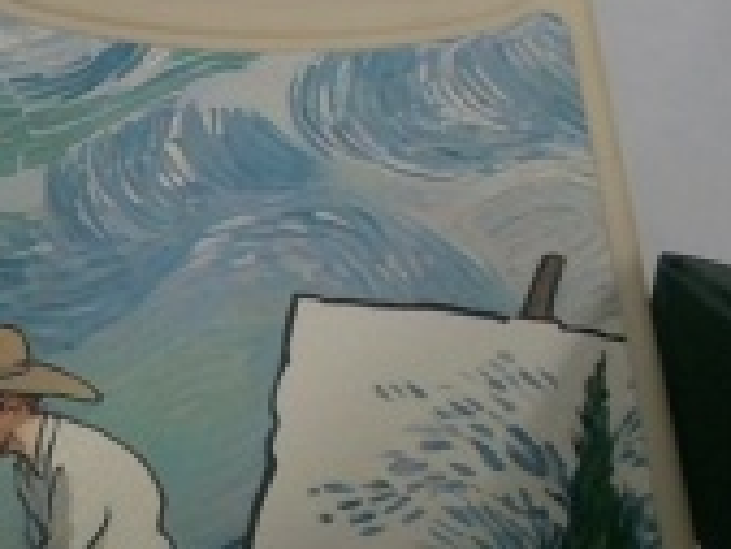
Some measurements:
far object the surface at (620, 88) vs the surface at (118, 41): The surface at (620, 88)
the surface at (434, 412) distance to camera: 92 millimetres
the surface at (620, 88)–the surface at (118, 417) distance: 77 millimetres
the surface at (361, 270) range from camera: 96 millimetres
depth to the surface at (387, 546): 86 millimetres
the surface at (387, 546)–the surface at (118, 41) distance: 60 millimetres
